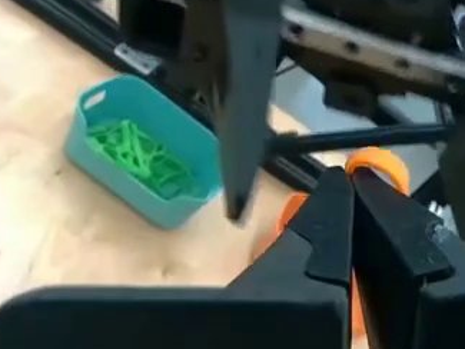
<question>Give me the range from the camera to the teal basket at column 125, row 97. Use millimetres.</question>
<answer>Approximately 482 mm.</answer>
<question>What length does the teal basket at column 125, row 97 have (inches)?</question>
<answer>Approximately 6.3 in.</answer>
